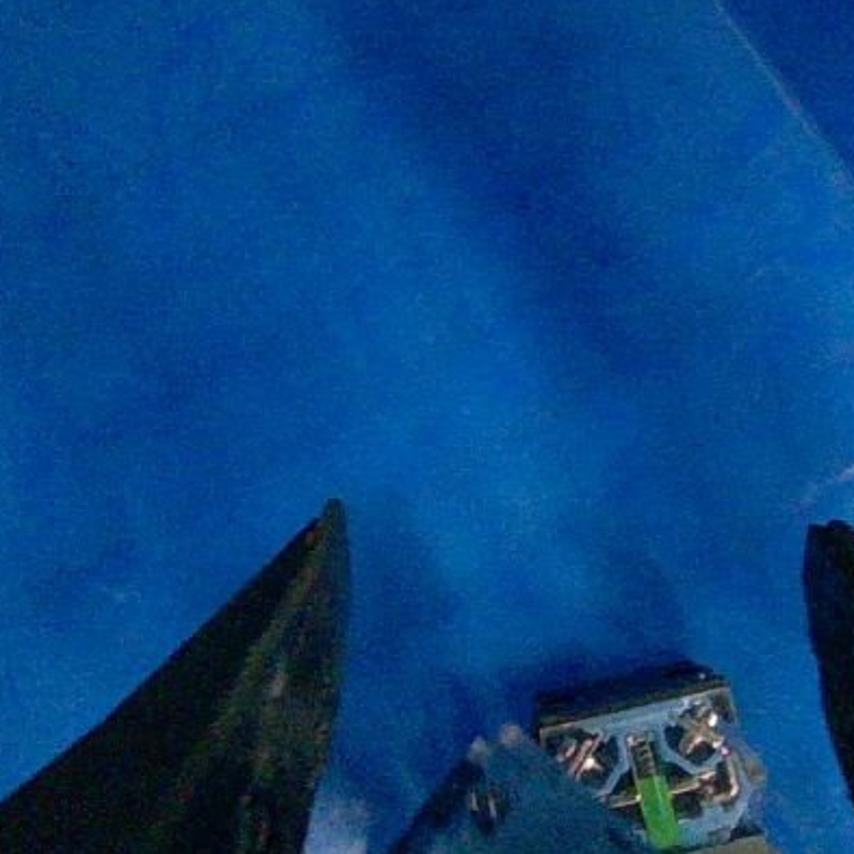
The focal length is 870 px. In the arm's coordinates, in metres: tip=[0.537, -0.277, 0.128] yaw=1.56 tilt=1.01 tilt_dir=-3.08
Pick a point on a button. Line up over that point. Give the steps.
Button: pixel (649, 759)
Going straight down, the gripper lands at: (584, 645)
Error right in the picture ≈ 0.011 m
Error up in the picture ≈ -0.020 m
Picture right, in the arm's axes = (cos(yaw), sin(yaw)) = (cos(1.56), sin(1.56)) = (0.011, 1.000)
Picture up, in the arm's axes = (-sin(yaw), cos(yaw)) = (-1.000, 0.011)
Move = error right × picture right + error up × picture up = 0.011 × (0.011, 1.000) + (-0.020) × (-1.000, 0.011) = (0.020, 0.011) m
Target = tip + move = (0.537, -0.277) + (0.020, 0.011) = (0.557, -0.266) m
Distance to move = √(0.020² + 0.011²) = 0.023 m
Lined up to begin with (within 0.02 m)? 0.023 ≥ 0.02, so no
